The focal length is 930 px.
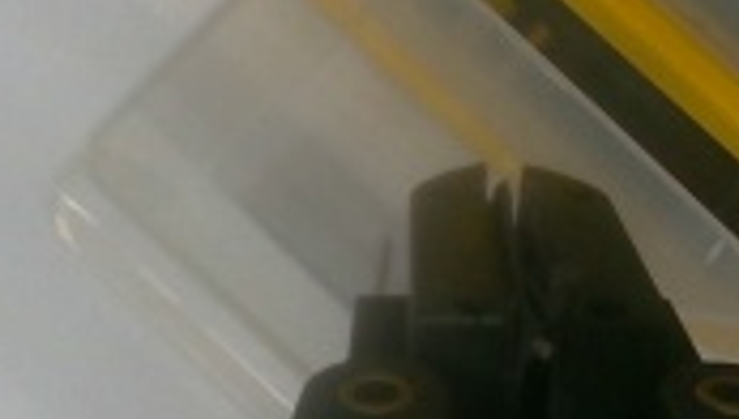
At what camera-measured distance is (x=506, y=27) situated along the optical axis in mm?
167

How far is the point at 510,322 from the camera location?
81mm

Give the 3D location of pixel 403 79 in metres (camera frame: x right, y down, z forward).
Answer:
(0.006, -0.024, 0.169)

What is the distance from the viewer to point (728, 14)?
0.436 feet

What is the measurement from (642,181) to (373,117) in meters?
0.050

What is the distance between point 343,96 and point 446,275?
86mm

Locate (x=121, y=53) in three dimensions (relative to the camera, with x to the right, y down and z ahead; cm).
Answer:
(-7.0, -4.4, 26.6)

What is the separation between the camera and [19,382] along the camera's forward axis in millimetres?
257

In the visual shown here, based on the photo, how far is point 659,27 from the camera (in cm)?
14.7

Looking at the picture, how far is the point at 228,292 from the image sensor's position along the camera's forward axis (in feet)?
0.526

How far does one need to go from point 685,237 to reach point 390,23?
2.59 inches

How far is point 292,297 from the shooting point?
0.164 metres

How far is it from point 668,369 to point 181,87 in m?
0.106

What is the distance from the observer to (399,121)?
0.169 metres

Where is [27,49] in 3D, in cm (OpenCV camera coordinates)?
(-9.6, -4.5, 26.4)

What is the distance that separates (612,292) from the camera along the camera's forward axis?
0.081 meters
